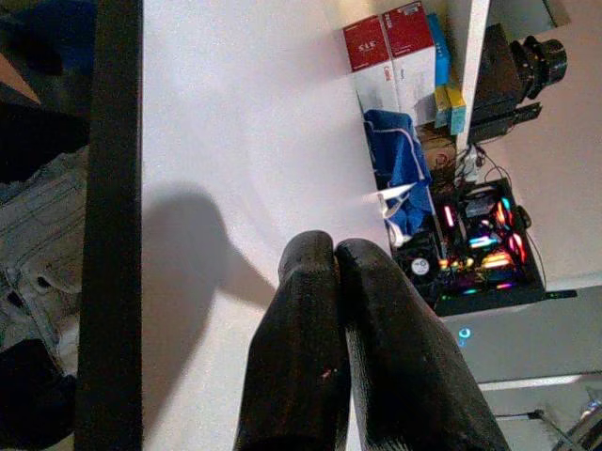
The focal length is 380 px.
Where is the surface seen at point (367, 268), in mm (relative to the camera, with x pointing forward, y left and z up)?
(77, -14, -10)

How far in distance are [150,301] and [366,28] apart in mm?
1001

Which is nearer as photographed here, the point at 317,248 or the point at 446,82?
the point at 317,248

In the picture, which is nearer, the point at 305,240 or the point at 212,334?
the point at 305,240

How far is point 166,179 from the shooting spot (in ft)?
0.39

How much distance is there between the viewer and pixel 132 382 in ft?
0.29

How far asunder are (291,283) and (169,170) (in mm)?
71

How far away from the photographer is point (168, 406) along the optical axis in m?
0.10

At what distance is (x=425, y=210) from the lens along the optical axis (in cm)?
96.7

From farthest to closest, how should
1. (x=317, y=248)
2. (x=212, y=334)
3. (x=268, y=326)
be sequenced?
(x=212, y=334)
(x=317, y=248)
(x=268, y=326)

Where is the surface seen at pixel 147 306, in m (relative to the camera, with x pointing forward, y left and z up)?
(0.097, 0.039, -0.023)

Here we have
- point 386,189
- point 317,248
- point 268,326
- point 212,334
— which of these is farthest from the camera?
point 386,189

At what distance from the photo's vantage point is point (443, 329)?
0.211ft

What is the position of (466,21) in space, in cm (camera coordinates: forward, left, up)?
(86.0, -37.8, 45.1)

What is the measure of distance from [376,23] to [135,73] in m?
0.96

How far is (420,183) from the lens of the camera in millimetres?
926

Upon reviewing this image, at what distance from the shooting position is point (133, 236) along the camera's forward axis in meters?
0.10

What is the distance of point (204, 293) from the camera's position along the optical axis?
11.9cm

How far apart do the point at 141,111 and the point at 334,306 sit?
0.298 feet

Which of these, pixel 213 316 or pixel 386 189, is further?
pixel 386 189

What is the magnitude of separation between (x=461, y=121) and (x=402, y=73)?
0.22m

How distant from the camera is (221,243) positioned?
0.14 m

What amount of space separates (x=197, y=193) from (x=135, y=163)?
0.03 m
